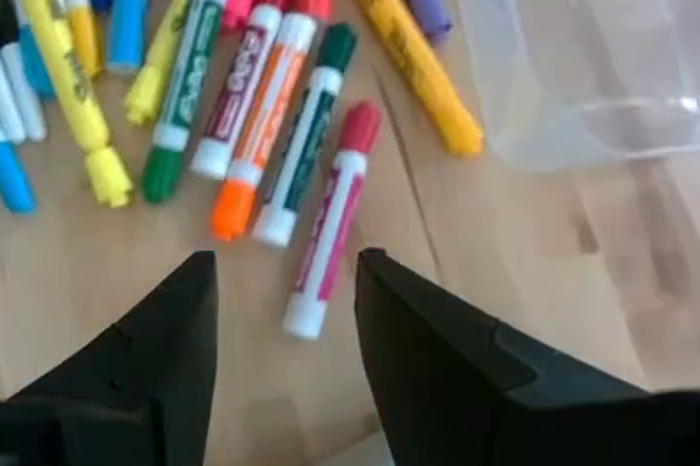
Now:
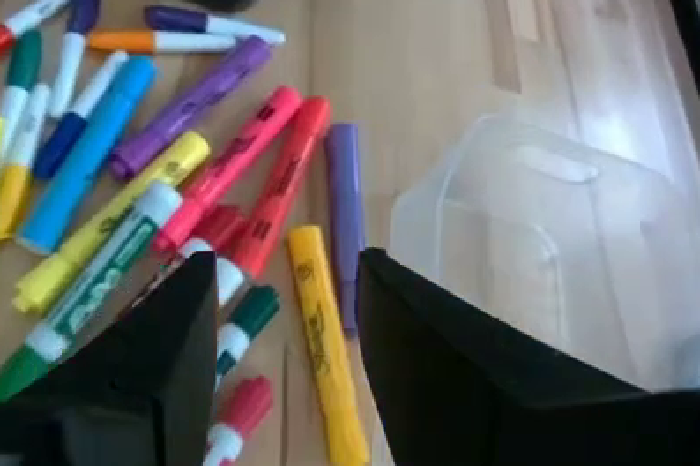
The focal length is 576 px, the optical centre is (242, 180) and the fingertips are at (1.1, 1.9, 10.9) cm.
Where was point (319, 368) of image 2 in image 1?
[413, 76]
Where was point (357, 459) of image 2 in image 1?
[472, 138]
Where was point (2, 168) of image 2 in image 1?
[67, 12]
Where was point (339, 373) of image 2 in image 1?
[433, 75]
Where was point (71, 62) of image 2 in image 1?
out of view
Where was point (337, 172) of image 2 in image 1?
out of view
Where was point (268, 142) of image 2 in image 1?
out of view
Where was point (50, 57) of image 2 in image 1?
out of view
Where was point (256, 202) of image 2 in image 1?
out of view
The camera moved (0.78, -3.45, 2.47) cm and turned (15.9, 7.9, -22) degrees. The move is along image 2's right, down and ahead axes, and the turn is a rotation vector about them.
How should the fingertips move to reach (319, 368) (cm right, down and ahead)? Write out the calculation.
In image 1: (413, 76)
Lens distortion: small
Corrected for the turn = (413, 76) rotated by (-15.9, -7.9, 22) degrees = (327, 289)
Parallax in y = 289 - 368 = -79 px
Pixels from centre = 289 - 180 = 109 px
Depth = (focal length × move down - pixels from centre × move ahead) / parallax = (576 × (-3.45) - 109 × 2.47) / (-79) = (-1987.2 - 269.23) / (-79) = -2256.43 / (-79) = 28.6 cm
Right of the camera = (x - centre x) × depth / focal length = (319 - 242) × 28.6 / 576 = 3.8 cm
Down from the camera = (y - centre y) × depth / focal length = (368 - 180) × 28.6 / 576 = 9.3 cm
From the fingertips = (right, down, depth) - fingertips = (3.8, 9.3, 28.6) - (1.1, 1.9, 10.9) = (2.7, 7.4, 17.7) cm
Between the fingers? no
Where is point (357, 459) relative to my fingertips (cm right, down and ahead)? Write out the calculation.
In image 1: (472, 138)
Lens distortion: small
Corrected for the turn = (472, 138) rotated by (-15.9, -7.9, 22) degrees = (361, 369)
Parallax in y = 369 - 459 = -90 px
Pixels from centre = 369 - 180 = 189 px
Depth = (focal length × move down - pixels from centre × move ahead) / parallax = (576 × (-3.45) - 189 × 2.47) / (-90) = (-1987.2 - 466.83) / (-90) = -2454.03 / (-90) = 27.3 cm
Right of the camera = (x - centre x) × depth / focal length = (357 - 242) × 27.3 / 576 = 5.5 cm
Down from the camera = (y - centre y) × depth / focal length = (459 - 180) × 27.3 / 576 = 13.2 cm
From the fingertips = (right, down, depth) - fingertips = (5.5, 13.2, 27.3) - (1.1, 1.9, 10.9) = (4.4, 11.3, 16.4) cm
Between the fingers? no
